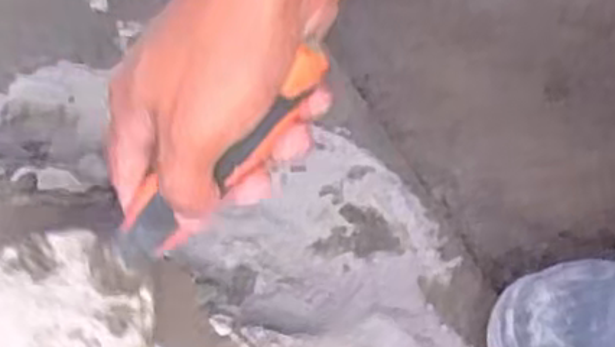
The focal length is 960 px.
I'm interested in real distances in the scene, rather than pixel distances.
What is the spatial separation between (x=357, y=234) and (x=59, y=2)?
32.2cm

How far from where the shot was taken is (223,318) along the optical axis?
1.721ft

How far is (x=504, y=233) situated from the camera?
0.626m

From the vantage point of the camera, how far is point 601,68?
72.5 cm

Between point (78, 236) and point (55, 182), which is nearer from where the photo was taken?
point (78, 236)

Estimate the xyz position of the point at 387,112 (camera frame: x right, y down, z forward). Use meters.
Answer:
(0.058, -0.045, 0.698)

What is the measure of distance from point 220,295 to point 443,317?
141mm

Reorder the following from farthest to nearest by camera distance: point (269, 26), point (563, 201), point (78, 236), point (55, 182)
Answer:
point (563, 201) > point (55, 182) > point (78, 236) > point (269, 26)

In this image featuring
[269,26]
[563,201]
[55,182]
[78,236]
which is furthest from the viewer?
[563,201]

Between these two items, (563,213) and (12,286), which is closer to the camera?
(12,286)

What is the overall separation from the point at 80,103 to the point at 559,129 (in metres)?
0.346

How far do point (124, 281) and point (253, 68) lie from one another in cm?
12.7

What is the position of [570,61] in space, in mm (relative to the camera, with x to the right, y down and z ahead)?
(201, -85, 727)

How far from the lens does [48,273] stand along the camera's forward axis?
479mm

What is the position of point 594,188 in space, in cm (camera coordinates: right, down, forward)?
(19.7, 1.0, 65.1)

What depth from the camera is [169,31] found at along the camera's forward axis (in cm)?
35.0

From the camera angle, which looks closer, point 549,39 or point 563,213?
point 563,213

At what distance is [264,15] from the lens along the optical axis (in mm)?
344

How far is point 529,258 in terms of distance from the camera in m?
0.613

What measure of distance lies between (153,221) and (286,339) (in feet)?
0.466

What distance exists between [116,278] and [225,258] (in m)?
0.168

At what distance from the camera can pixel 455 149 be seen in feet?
2.215

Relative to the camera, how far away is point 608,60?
72.8 centimetres
